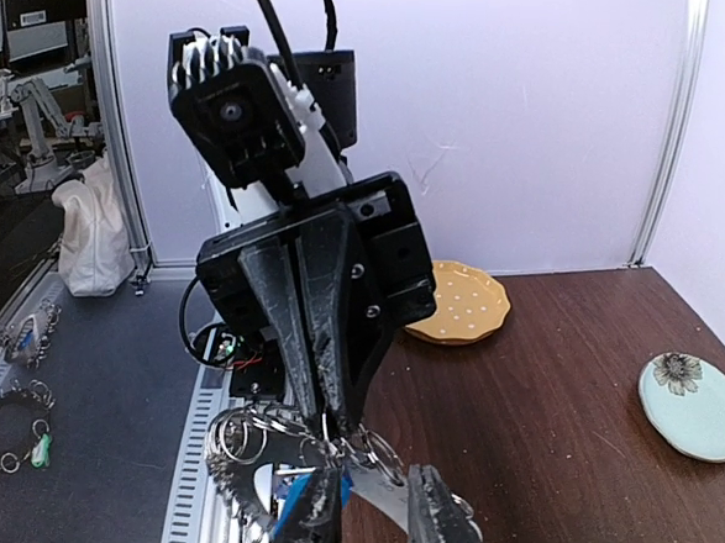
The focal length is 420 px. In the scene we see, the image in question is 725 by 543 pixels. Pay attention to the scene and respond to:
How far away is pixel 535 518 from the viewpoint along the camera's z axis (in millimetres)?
356

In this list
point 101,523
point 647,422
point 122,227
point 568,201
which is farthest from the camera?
point 568,201

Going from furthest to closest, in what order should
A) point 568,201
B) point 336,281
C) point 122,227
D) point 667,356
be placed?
point 568,201 > point 122,227 > point 667,356 > point 336,281

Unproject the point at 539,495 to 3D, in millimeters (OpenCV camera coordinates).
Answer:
(188, 241, 378)

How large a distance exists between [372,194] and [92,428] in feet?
1.564

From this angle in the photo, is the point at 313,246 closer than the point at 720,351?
Yes

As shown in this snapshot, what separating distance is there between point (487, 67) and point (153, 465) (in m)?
0.715

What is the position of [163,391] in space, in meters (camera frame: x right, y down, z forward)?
(-0.256, 0.156, 0.486)

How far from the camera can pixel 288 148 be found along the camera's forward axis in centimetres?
14.4

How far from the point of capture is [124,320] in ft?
1.945

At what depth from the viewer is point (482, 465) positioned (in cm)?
41.6

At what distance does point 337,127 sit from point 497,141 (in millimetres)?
512

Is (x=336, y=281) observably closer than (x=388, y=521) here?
Yes

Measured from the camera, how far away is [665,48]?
0.558 m

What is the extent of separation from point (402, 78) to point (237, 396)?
1.667ft

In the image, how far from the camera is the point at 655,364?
1.631 ft

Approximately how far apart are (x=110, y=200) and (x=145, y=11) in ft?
1.055

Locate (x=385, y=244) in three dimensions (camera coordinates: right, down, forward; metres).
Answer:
(0.010, -0.012, 0.182)

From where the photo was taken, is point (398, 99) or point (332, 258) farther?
point (398, 99)

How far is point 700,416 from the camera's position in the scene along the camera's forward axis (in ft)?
1.392

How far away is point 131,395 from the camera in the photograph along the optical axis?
0.473 metres

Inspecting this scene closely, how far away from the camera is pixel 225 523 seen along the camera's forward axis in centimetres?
35.1

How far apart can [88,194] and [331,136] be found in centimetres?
62.4
